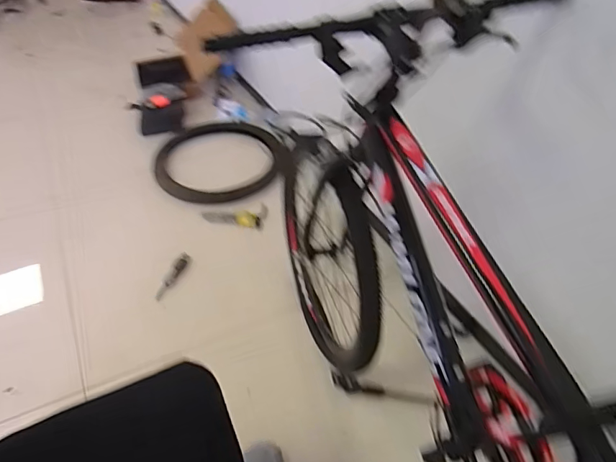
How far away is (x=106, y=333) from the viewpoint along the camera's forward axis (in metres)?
1.386

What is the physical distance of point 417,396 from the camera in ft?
3.563

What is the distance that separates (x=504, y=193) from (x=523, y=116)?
6.06 inches

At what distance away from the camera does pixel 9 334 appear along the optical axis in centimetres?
141.6

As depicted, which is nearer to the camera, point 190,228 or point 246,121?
point 190,228

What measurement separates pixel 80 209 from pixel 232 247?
0.575 metres

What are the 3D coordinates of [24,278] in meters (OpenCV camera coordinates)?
(-0.928, 0.156, 1.450)

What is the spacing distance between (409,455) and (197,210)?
3.035 feet

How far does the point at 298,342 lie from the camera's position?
1193mm

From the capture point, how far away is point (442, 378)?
738 mm

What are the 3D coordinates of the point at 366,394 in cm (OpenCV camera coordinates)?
(12.1, 35.7, 110.7)

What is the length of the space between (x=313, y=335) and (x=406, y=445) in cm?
31.0

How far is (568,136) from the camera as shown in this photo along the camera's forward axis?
2.972 feet

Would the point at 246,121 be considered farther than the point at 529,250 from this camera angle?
Yes

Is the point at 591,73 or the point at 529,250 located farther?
the point at 529,250

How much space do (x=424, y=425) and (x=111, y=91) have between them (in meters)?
1.920

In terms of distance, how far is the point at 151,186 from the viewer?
1.630m

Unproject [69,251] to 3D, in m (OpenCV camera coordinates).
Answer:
(-0.812, 0.071, 1.520)

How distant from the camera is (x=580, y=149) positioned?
0.913 m

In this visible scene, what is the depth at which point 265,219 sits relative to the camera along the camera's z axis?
148.1 cm

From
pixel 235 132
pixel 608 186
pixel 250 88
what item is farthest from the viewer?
pixel 250 88

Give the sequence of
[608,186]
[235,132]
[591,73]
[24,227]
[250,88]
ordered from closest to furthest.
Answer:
1. [591,73]
2. [608,186]
3. [24,227]
4. [235,132]
5. [250,88]

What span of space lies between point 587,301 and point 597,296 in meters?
0.018
